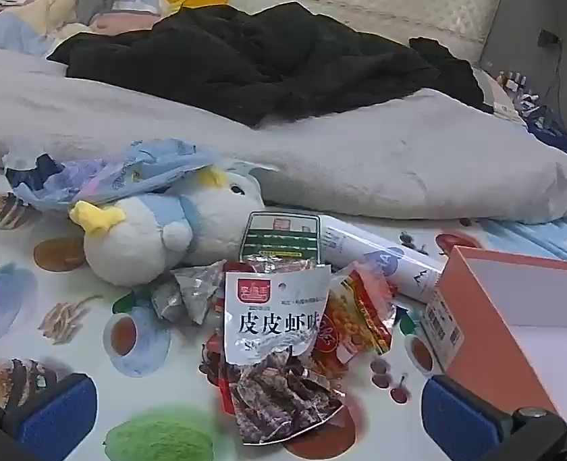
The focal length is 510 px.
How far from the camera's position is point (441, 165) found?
86.1 centimetres

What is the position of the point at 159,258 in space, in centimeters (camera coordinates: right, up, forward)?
(-12.9, -2.8, 51.8)

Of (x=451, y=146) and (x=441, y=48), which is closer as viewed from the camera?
(x=451, y=146)

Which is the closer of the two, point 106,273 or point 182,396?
point 182,396

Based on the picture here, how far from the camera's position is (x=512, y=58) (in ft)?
7.06

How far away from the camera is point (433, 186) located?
0.81m

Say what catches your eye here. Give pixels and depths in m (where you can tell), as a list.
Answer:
- crumpled silver wrapper (187, 297): 0.507 m
- green-striped packet (282, 240): 0.599 m
- white tube (376, 257)
- grey blanket (140, 115): 0.771 m
- clear-bottomed white packet (279, 351)
- blue plastic bag (120, 173): 0.552 m

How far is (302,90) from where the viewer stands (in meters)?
0.91

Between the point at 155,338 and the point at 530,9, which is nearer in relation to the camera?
the point at 155,338

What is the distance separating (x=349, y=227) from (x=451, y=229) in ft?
0.89

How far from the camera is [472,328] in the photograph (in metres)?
0.51

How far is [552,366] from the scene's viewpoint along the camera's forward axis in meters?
0.60

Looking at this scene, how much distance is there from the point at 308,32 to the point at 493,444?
1.04 m

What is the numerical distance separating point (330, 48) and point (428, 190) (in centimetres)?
42.8

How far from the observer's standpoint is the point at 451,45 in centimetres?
206.2

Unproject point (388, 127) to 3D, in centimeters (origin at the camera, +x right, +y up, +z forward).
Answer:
(19.8, 19.6, 92.7)

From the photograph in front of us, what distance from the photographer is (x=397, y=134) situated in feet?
3.01

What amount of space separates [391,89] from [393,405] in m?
0.73
